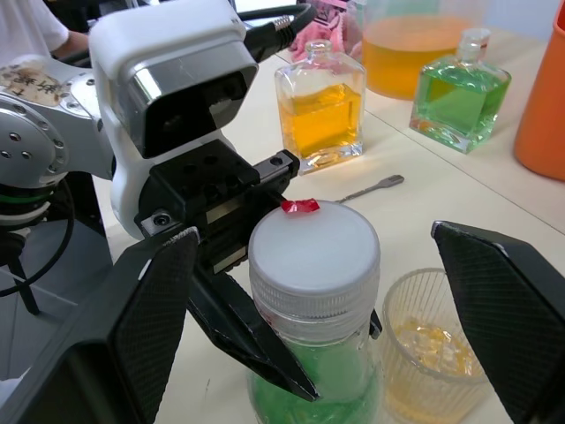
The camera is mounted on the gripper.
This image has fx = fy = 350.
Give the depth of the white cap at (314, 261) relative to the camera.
It's about 10.9 cm away.
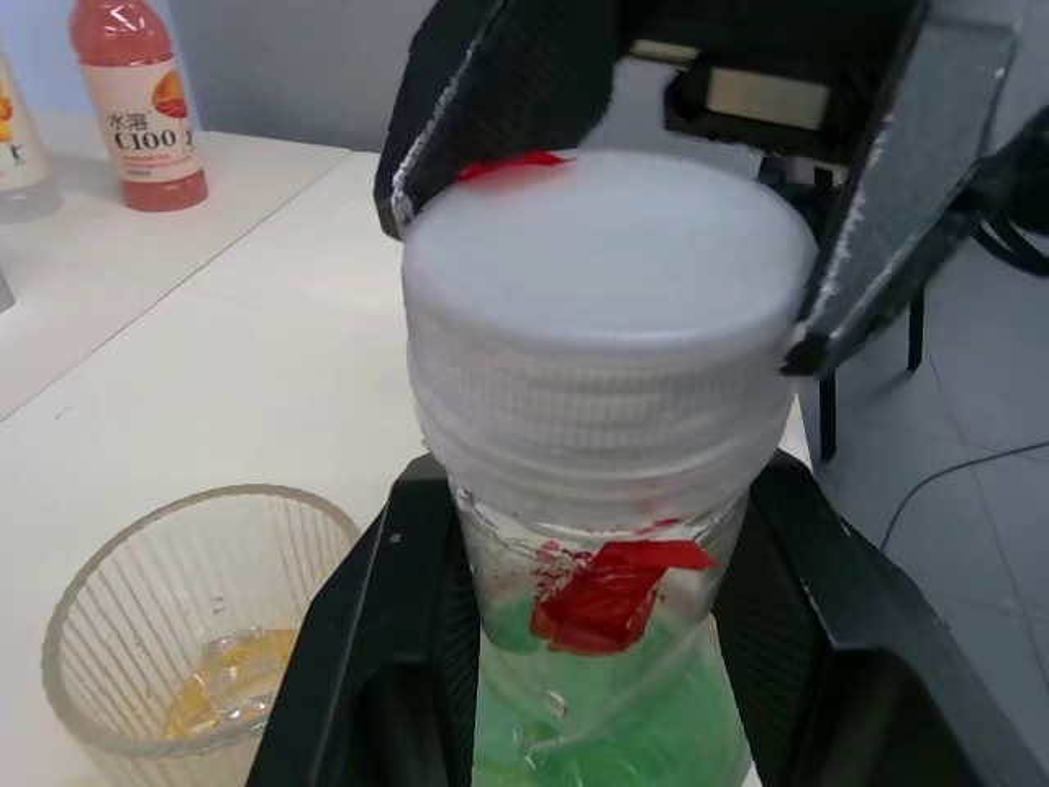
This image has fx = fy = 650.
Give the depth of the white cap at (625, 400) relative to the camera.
It's about 5.0 cm away.
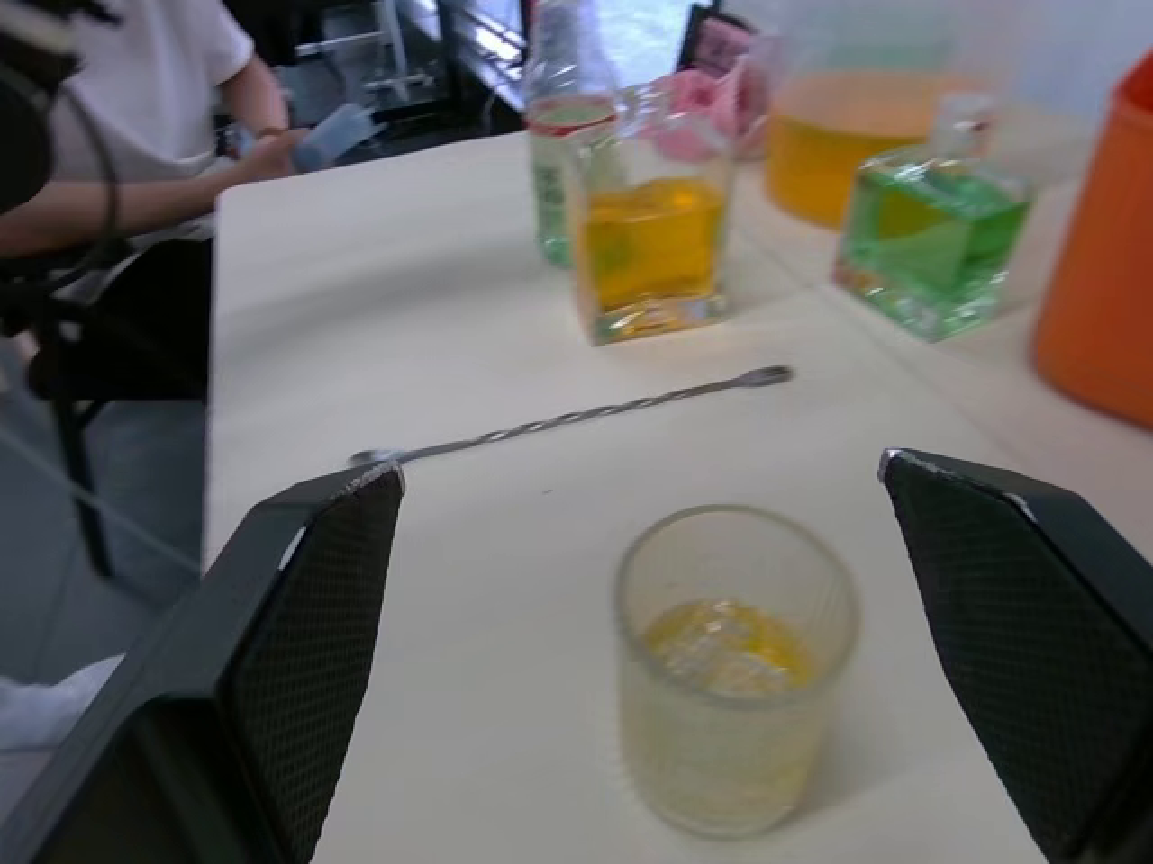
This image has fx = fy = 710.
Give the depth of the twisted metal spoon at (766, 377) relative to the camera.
It's about 41.4 cm away.
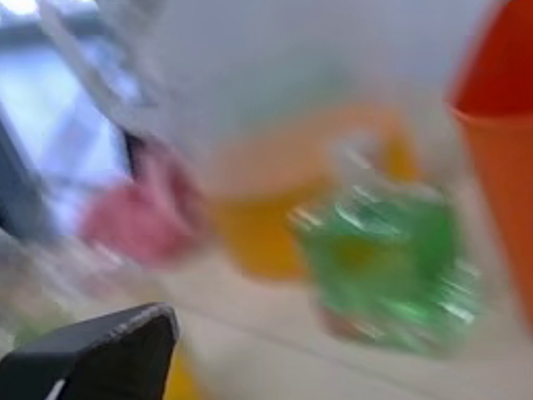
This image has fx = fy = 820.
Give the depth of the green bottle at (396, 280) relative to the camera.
It's about 47.7 cm away.
